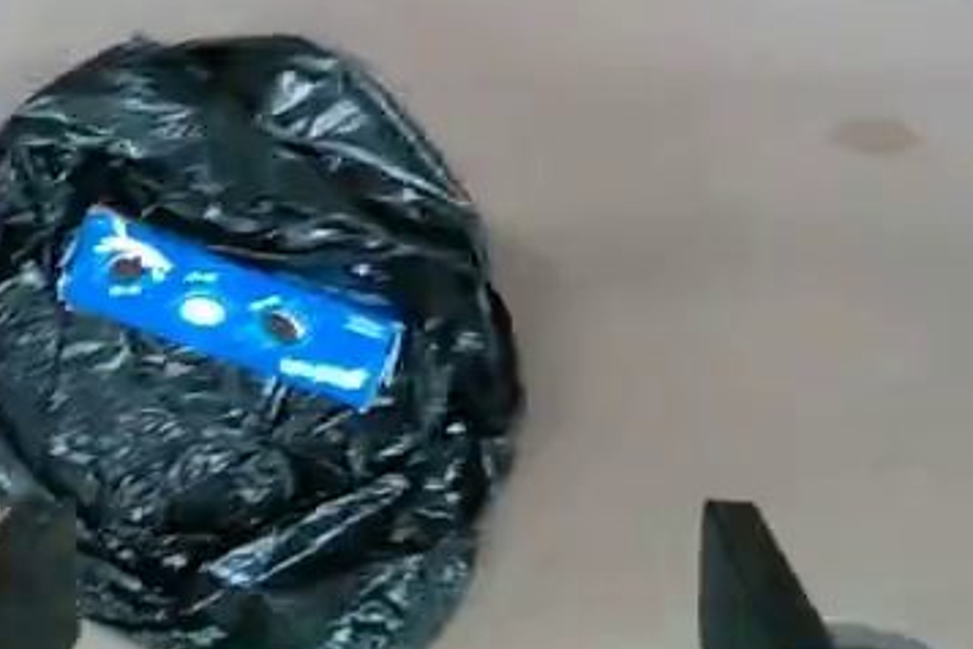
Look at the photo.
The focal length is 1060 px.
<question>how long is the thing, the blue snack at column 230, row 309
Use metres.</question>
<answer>The object referred to as the blue snack at column 230, row 309 is roughly 0.182m long.</answer>
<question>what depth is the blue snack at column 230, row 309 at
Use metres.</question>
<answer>Measured from the camera, the blue snack at column 230, row 309 is 0.560m away.</answer>
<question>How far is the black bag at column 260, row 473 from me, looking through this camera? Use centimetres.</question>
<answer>In this image, the depth of the black bag at column 260, row 473 is roughly 63.9cm.</answer>
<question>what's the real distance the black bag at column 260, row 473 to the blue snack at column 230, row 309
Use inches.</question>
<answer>The blue snack at column 230, row 309 lies at a distance from the black bag at column 260, row 473 of about 5.3in.</answer>
